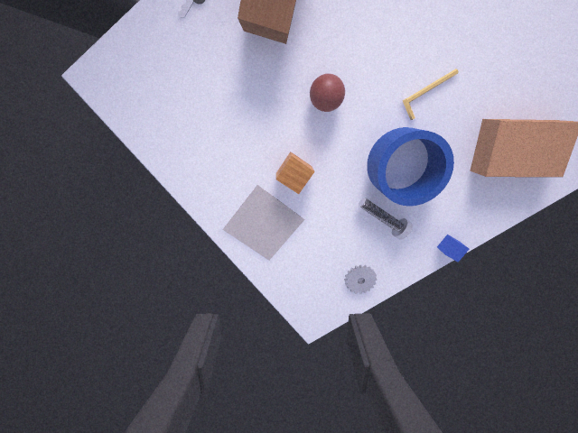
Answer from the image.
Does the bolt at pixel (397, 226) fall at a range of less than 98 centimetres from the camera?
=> Yes
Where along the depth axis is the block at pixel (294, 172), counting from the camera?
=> 37.6 centimetres
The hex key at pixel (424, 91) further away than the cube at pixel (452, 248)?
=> No
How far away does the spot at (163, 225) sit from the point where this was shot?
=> 128.6 centimetres
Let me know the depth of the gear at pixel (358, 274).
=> 46.8 centimetres
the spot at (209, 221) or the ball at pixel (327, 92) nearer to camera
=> The ball at pixel (327, 92)
